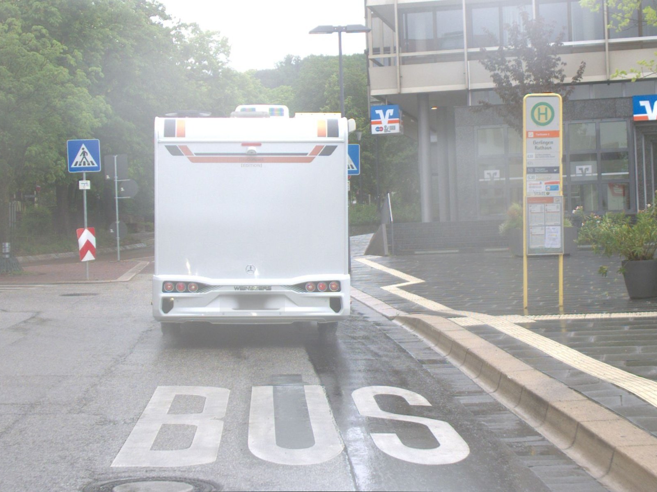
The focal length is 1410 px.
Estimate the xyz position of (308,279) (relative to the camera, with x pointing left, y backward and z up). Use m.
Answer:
(0.22, -15.68, -0.37)

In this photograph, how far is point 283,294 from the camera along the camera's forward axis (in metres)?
15.6

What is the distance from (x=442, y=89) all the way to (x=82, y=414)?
41.5 meters

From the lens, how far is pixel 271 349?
1598 cm

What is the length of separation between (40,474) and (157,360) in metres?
6.52

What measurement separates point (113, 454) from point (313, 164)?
7.19 meters

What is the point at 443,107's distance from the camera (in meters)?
55.5

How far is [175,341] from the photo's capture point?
16.8 m

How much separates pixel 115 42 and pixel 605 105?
19.1 metres

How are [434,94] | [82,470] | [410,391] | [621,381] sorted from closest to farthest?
[82,470], [621,381], [410,391], [434,94]

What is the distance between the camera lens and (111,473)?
27.6ft

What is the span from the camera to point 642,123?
45.9m

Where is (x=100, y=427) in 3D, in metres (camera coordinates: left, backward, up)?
(1.66, -10.22, -1.31)

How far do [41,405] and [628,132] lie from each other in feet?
122

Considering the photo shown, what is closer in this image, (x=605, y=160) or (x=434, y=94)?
(x=605, y=160)

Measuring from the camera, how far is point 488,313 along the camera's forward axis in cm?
1927

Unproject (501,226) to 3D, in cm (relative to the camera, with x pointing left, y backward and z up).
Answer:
(-510, -4149, 56)

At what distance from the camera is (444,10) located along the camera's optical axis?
173 feet

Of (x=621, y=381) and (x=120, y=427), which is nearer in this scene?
(x=120, y=427)

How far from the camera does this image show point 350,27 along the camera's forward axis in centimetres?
3423

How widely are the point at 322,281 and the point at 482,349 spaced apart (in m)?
2.23

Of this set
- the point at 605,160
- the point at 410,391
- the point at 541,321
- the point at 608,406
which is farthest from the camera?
the point at 605,160

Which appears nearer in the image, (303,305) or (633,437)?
(633,437)
